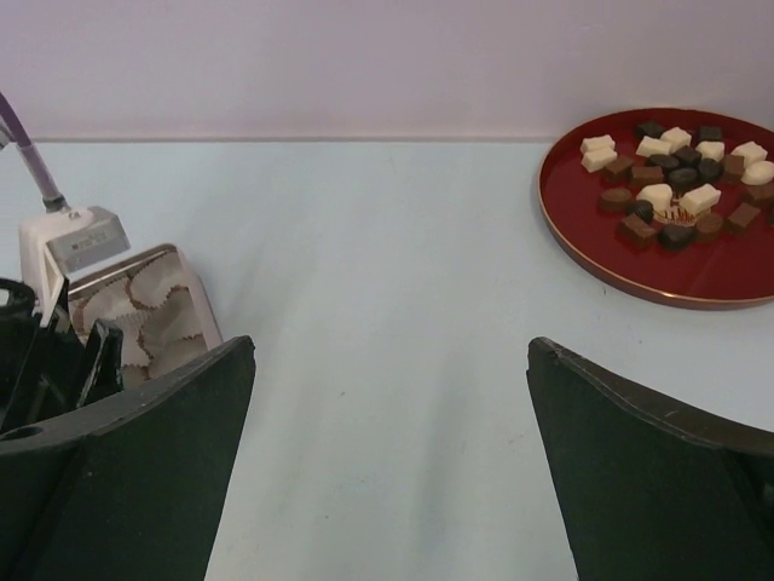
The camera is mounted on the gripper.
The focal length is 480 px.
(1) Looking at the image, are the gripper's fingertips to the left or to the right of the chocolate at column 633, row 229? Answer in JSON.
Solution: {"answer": "left"}
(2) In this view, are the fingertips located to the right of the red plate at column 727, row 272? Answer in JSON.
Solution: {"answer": false}
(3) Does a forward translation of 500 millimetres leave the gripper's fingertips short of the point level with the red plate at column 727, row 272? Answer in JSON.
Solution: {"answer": false}
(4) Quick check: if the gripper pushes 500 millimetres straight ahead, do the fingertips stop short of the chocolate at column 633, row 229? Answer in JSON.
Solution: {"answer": false}
